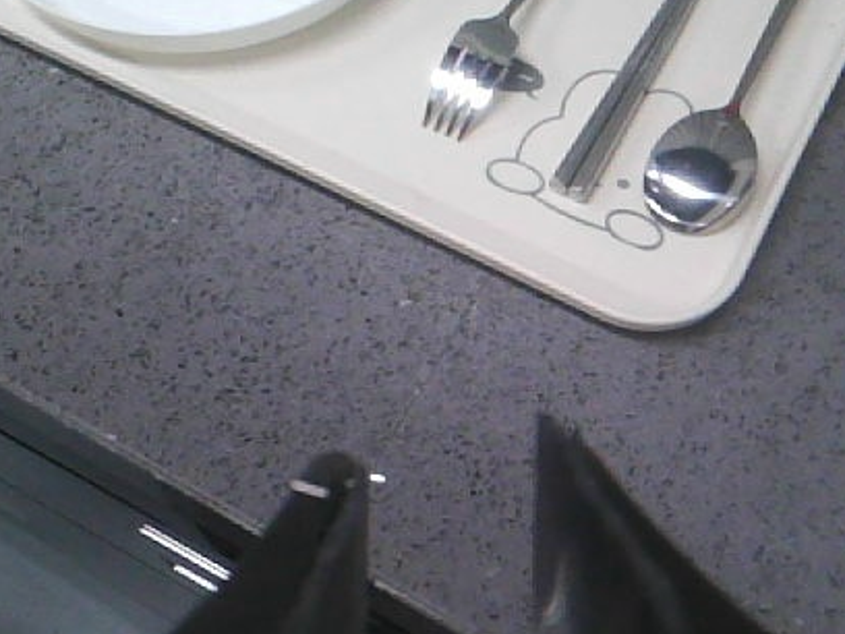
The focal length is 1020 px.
I'm aiming for the fork: left or right from here?
Right.

How far left/right must the TCP travel to sit in line with the spoon?
Right: 90 mm.

Do I correct left or right to get aligned with the tray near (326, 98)?
Left.

